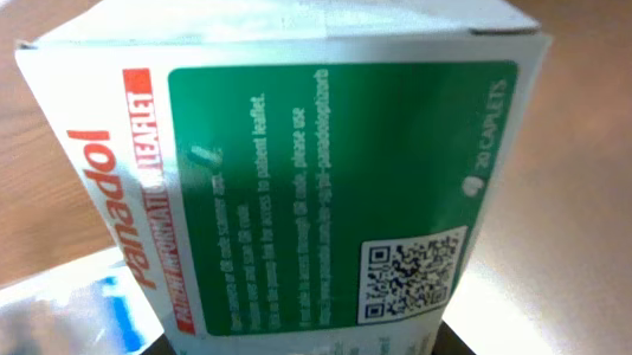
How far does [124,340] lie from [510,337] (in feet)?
1.148

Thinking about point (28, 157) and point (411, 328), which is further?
point (28, 157)

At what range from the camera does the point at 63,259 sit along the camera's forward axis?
16.02 inches

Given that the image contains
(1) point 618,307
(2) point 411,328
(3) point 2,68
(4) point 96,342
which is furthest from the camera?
(3) point 2,68

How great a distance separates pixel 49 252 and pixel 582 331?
49.4cm

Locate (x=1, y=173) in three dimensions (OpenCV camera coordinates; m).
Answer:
(-0.362, -0.005, 0.433)

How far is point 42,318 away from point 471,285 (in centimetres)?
44.8

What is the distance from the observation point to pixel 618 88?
240 millimetres

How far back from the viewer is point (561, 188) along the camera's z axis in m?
0.253

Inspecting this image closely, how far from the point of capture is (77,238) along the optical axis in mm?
398

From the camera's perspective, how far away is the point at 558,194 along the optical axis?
0.833 feet

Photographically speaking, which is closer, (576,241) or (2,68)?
(576,241)

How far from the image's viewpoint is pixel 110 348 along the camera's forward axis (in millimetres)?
389

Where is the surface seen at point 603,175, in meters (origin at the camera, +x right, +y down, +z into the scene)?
(0.183, -0.001, 0.245)

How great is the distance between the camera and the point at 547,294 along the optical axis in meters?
0.259

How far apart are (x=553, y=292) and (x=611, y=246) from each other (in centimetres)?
4.6

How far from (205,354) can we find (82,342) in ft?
1.433

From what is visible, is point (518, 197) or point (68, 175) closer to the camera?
point (518, 197)

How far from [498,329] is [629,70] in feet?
0.617

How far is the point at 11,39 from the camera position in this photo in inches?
16.46

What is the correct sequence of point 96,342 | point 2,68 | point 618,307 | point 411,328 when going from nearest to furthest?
point 411,328 → point 618,307 → point 96,342 → point 2,68

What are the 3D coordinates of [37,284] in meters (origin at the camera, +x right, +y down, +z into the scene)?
(-0.311, 0.119, 0.421)

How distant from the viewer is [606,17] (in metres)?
0.240
